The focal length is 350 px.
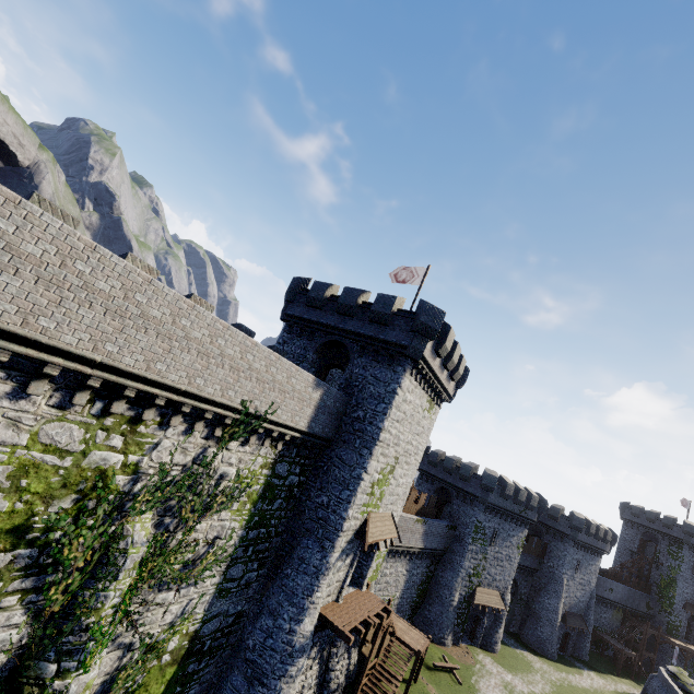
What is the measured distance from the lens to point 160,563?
1225 cm

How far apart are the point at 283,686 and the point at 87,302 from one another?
18728 millimetres

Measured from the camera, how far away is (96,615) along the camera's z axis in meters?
10.6

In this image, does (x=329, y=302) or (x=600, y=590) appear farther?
(x=600, y=590)

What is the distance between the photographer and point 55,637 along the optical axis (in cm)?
998

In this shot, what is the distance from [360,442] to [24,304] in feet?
50.1

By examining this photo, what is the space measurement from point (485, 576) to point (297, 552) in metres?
30.0

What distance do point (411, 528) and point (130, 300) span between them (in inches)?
1216

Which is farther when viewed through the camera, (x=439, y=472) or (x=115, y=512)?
(x=439, y=472)

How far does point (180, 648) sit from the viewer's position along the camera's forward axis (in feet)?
48.4

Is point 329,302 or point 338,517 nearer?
point 338,517

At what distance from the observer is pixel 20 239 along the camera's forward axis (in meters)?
7.26

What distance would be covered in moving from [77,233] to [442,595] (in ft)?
137

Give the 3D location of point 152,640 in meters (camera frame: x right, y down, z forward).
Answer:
(-7.44, 11.29, 13.39)

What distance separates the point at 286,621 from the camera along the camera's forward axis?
1672 centimetres

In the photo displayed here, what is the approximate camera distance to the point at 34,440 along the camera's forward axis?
28.7 ft

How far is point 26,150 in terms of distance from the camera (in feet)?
239

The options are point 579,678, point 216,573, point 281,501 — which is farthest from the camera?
point 579,678

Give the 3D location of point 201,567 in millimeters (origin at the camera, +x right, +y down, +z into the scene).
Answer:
(-5807, 8860, 13998)

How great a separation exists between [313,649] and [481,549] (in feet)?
80.9

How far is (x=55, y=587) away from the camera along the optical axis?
9.77 meters

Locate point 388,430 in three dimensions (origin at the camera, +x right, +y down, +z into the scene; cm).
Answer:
(237, 473, 1978)

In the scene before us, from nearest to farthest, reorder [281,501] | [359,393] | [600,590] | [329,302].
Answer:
[281,501] < [359,393] < [329,302] < [600,590]
